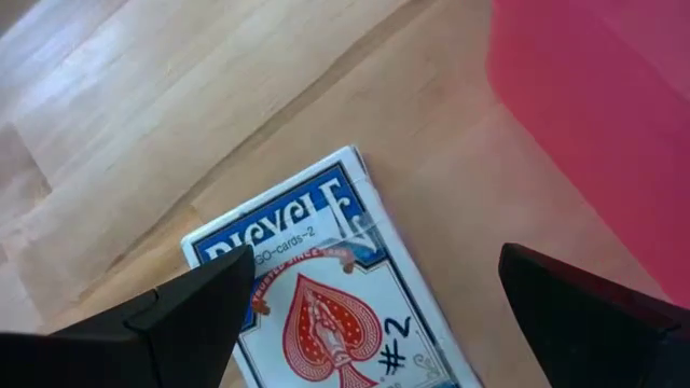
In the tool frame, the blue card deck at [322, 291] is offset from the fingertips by 1.8 cm to the left, 0.9 cm down and 0.5 cm back.
